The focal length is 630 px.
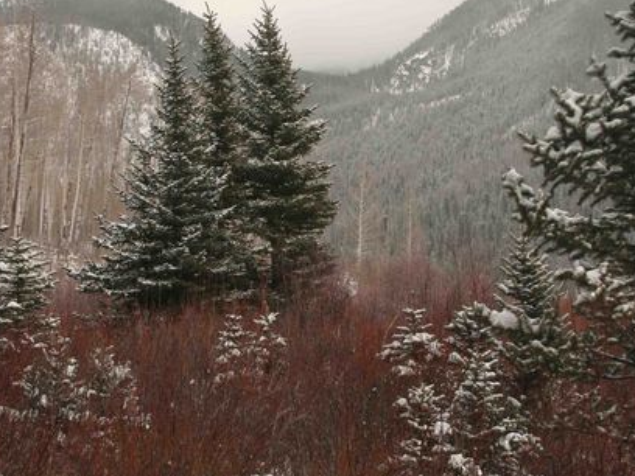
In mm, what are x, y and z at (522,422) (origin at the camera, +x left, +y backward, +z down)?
(-1986, -6250, 1795)

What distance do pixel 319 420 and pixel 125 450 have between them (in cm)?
271

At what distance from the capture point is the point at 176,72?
16.4 m

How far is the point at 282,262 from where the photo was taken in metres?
16.9

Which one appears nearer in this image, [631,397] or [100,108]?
[631,397]

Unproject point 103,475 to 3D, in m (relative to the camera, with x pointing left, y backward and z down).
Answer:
(1.43, -4.18, 1.59)

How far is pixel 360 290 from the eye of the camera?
31.7 m

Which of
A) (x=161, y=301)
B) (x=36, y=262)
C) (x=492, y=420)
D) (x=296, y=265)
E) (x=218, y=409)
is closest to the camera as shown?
(x=218, y=409)

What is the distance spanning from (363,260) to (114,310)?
4342cm

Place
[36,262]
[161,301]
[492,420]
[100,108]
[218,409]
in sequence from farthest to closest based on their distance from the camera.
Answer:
[100,108], [161,301], [36,262], [492,420], [218,409]

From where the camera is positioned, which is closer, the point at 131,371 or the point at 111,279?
the point at 131,371

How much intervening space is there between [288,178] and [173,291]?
4317 mm

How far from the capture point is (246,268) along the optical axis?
55.2 feet

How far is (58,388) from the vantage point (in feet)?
19.7

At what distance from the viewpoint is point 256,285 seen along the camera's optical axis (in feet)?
55.1

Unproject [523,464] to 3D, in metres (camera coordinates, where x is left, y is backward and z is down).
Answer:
(-1.82, -5.68, 2.00)

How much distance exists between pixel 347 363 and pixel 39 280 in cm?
560

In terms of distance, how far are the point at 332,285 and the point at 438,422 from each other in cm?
1270

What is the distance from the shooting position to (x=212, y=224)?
50.3 ft

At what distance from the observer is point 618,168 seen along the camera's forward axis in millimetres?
5331

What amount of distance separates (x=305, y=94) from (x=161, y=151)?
4274 millimetres

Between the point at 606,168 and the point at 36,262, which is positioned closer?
the point at 606,168

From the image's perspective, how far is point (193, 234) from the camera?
47.5 feet
